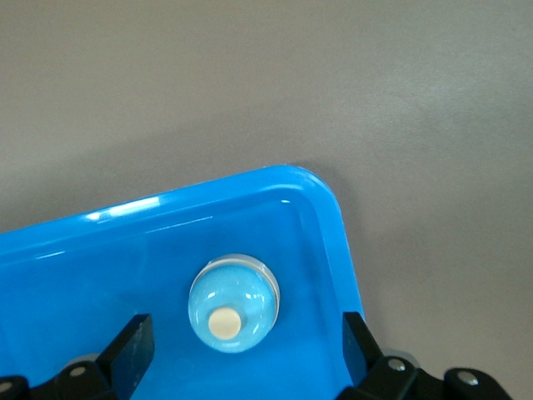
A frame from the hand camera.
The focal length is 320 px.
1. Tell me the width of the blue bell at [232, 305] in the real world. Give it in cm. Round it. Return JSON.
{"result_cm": 6}
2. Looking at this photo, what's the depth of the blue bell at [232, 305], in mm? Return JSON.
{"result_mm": 200}
